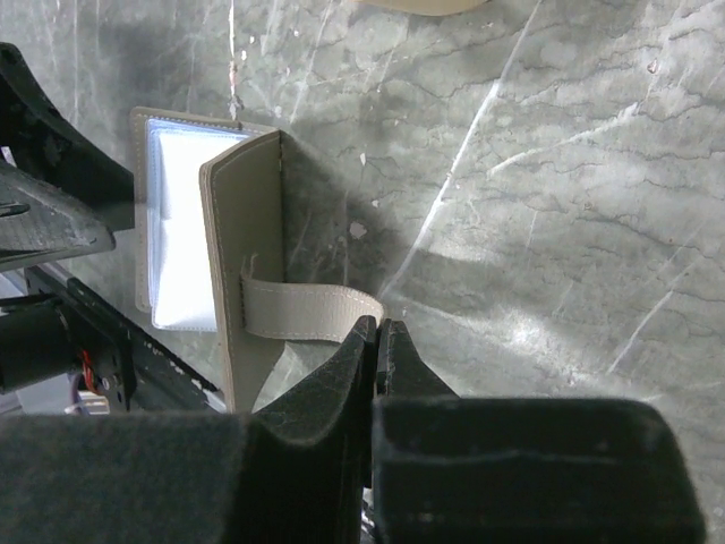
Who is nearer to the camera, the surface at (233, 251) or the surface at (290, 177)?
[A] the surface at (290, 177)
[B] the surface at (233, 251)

B

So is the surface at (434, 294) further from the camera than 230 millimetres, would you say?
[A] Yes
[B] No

B

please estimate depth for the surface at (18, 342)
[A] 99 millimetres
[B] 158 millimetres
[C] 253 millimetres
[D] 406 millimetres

D

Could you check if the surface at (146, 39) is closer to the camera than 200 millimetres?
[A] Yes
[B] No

B

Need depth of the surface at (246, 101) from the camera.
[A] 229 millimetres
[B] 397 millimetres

A

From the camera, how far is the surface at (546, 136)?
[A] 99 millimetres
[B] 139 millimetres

B

